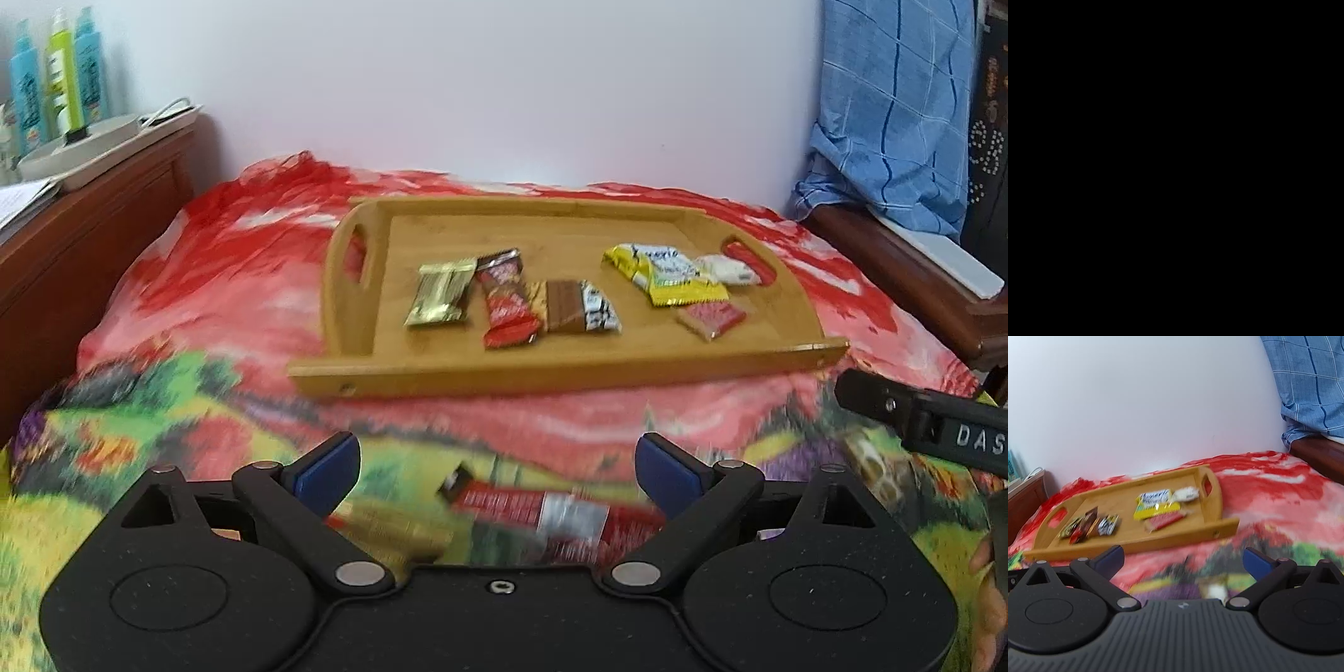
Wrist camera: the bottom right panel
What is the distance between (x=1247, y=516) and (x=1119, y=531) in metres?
0.203

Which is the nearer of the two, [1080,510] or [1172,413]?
[1080,510]

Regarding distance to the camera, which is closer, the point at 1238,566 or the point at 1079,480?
the point at 1238,566

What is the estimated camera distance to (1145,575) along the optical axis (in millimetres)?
222

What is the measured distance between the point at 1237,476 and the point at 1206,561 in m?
0.264

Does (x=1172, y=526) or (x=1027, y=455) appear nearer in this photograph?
(x=1172, y=526)

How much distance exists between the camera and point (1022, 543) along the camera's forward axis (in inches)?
15.27

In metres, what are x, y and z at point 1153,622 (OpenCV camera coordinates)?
(-0.007, 0.034, 0.048)

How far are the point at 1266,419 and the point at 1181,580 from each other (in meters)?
0.603

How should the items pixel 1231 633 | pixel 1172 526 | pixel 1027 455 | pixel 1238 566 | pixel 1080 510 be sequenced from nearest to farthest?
pixel 1231 633, pixel 1238 566, pixel 1172 526, pixel 1080 510, pixel 1027 455

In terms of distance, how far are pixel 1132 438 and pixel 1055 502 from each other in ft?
1.228

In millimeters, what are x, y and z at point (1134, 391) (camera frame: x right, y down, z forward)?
(-143, -374, 553)

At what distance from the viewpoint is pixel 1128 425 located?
61.1 cm

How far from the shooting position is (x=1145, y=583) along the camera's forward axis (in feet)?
0.695

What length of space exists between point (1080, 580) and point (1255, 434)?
669mm

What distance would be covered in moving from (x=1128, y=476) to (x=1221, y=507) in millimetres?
485

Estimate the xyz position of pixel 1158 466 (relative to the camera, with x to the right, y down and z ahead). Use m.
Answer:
(-0.061, -0.133, 0.676)

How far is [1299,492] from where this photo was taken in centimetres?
30.5

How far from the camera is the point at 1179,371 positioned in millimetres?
514

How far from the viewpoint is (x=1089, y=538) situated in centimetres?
30.4

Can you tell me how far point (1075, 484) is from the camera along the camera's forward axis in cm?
69.0

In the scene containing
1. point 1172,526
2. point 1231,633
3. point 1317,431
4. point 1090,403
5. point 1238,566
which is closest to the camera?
point 1231,633

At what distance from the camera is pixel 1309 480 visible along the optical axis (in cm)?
33.8
